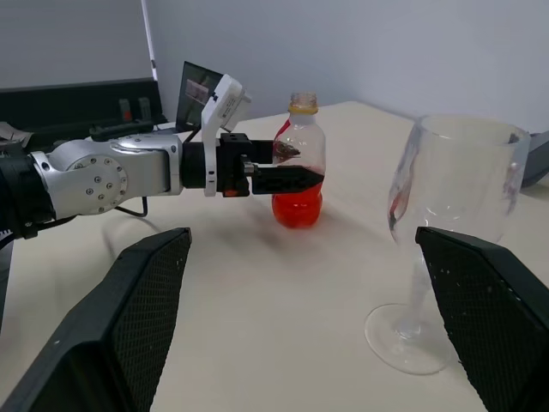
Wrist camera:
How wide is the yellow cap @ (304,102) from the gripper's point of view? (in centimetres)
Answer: Close to 2.9 cm.
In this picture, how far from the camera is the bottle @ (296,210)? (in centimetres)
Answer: I'd estimate 40.5 cm.
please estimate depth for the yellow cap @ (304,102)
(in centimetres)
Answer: The camera is 36.0 cm from the yellow cap @ (304,102).
